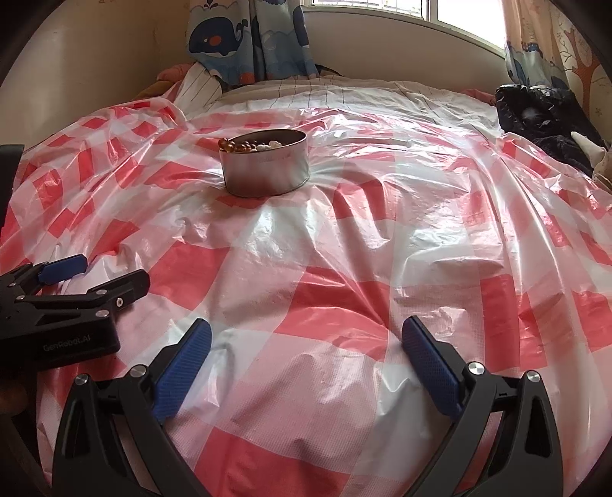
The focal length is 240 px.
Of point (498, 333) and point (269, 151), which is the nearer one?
point (498, 333)

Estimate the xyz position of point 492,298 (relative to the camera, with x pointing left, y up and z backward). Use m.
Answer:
(-0.107, -0.024, -0.104)

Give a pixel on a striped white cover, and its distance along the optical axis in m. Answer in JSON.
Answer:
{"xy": [344, 94], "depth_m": 0.613}

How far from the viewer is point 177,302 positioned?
13.1 centimetres

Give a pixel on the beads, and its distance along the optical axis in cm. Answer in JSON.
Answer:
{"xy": [249, 145], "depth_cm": 22.5}

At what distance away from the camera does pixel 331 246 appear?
160 mm

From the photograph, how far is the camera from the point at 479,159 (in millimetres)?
246

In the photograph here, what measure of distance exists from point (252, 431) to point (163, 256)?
0.142 m

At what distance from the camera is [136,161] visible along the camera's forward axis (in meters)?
0.262

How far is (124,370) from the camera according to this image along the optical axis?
8.6 cm

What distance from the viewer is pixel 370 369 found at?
0.090 m

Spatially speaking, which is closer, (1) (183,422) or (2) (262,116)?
(1) (183,422)

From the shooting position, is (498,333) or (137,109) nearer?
(498,333)

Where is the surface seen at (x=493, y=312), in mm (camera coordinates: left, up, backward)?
(-104, -32, -99)

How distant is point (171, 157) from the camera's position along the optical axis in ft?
0.848

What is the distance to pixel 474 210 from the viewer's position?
16.0 centimetres

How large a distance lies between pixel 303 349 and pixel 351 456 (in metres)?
0.053

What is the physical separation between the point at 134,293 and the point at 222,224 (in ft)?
0.305

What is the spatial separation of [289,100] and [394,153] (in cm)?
54.0
